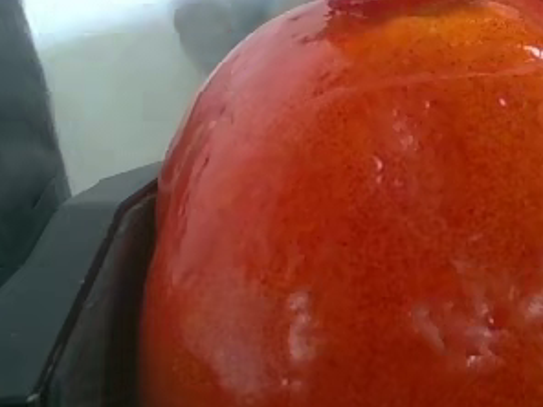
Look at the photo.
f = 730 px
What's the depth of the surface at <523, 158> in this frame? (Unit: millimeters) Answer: 64 millimetres.
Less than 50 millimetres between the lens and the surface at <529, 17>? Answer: No.
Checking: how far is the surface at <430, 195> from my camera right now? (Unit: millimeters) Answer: 64 millimetres.
